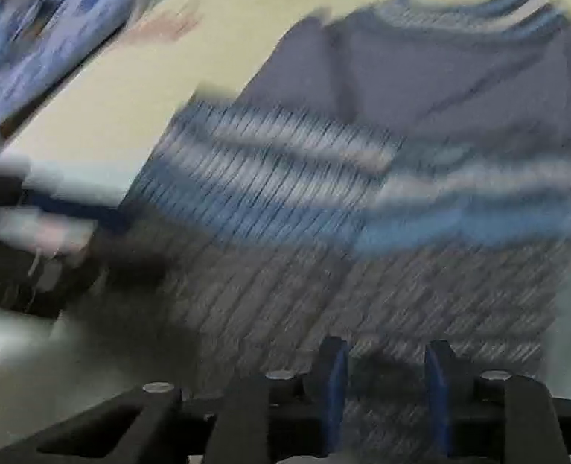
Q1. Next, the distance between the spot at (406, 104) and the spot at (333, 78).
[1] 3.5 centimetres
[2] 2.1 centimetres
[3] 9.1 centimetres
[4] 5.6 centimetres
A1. [4]

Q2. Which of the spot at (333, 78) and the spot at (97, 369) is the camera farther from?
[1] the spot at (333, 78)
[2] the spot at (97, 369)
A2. [1]

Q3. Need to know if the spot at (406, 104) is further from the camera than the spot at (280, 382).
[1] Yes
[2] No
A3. [1]

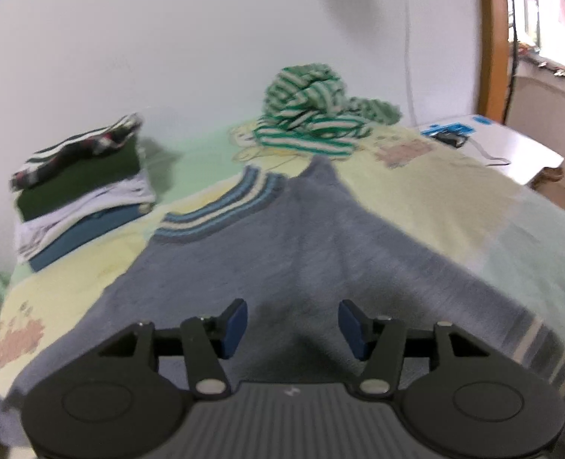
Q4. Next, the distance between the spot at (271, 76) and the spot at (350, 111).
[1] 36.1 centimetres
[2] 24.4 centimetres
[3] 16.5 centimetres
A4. [2]

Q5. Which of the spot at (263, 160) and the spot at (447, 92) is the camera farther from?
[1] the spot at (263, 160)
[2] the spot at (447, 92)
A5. [2]

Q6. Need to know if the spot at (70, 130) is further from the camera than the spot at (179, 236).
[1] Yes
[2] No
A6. [1]

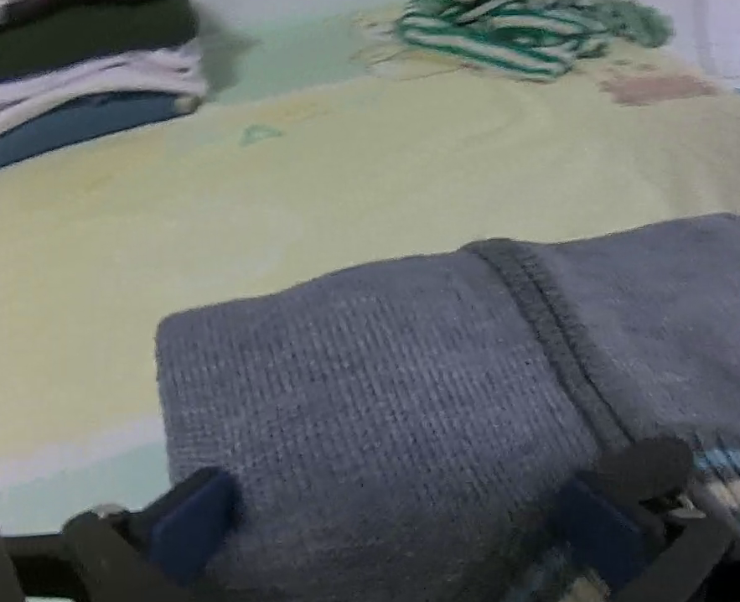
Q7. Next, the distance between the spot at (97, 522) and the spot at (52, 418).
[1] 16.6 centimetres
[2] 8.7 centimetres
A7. [1]

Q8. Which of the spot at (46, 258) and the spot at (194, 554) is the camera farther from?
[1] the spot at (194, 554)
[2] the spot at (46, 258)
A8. [2]

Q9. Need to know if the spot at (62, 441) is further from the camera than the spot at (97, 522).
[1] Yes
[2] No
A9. [1]

